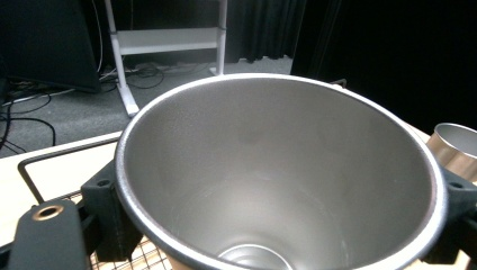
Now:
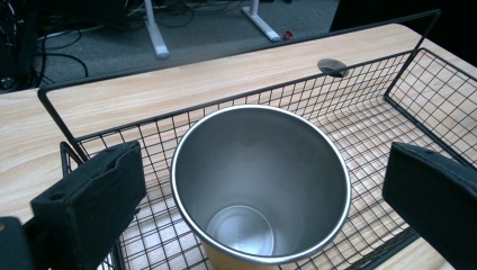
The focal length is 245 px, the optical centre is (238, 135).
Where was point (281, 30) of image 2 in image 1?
hidden
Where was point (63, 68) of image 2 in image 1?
[29, 131]
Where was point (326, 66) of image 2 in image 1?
hidden
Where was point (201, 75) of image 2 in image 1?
hidden
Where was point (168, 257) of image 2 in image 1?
out of view
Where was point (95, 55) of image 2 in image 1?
[64, 117]
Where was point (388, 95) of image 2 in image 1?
hidden
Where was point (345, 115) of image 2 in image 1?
hidden
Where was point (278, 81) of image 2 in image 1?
hidden
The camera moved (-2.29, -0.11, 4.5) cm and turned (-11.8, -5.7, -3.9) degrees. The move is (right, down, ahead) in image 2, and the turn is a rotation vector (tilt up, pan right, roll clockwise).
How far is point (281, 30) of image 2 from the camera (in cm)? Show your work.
Match in image 1: hidden, so can't triangulate
Depth by eye ~ 171.1 cm
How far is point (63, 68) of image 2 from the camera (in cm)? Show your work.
Match in image 1: (29, 131)
Lens distortion: small
With the camera's turn undone = (29, 131) rotated by (11.8, 5.7, 3.9) degrees = (65, 69)
Shift in x = 65 - 63 = 2 px, too small to triangulate
Depth by eye ~ 126.9 cm
